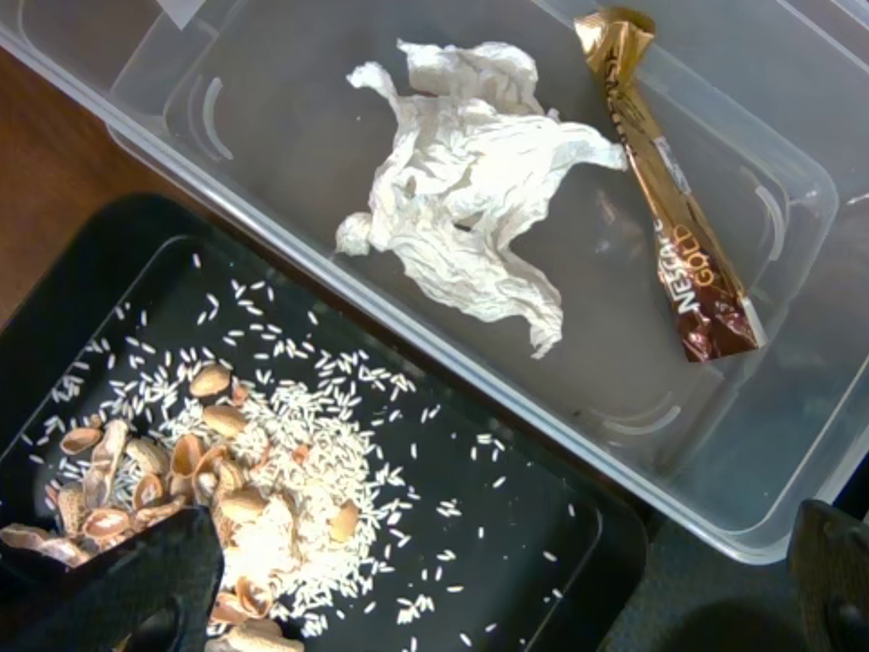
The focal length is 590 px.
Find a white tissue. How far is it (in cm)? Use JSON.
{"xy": [469, 174], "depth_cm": 24.6}
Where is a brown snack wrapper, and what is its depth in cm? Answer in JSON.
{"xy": [719, 328], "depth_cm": 27.1}
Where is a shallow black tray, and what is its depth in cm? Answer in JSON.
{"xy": [129, 270], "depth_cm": 26.7}
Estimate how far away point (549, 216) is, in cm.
28.9
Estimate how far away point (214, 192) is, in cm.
18.3
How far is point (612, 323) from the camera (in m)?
0.29
